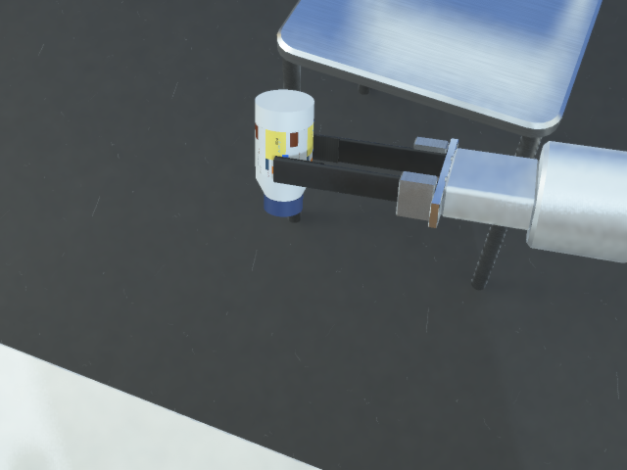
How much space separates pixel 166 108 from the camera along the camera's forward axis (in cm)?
172.6

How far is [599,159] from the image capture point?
51.4cm

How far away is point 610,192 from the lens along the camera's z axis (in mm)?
502

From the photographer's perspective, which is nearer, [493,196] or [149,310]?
[493,196]

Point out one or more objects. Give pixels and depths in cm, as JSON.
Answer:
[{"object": "bottle", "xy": [282, 139], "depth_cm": 55.6}]

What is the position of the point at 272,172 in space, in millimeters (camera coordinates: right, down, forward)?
(-29, -45, 571)

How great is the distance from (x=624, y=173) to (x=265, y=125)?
0.242 m

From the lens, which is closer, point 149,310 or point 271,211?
point 271,211

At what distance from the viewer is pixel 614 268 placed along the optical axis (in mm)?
1506

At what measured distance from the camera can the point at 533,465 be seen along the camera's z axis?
1.293 m

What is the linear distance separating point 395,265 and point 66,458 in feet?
2.998

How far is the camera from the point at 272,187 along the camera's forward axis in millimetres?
577

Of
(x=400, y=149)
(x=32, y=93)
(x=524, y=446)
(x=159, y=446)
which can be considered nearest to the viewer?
(x=400, y=149)

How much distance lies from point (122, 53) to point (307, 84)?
1.431ft

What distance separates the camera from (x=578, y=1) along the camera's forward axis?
1.241m

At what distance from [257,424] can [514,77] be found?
69.5cm

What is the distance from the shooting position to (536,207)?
1.689 feet

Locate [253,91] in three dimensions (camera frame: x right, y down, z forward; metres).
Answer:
(-0.134, -0.320, 1.757)
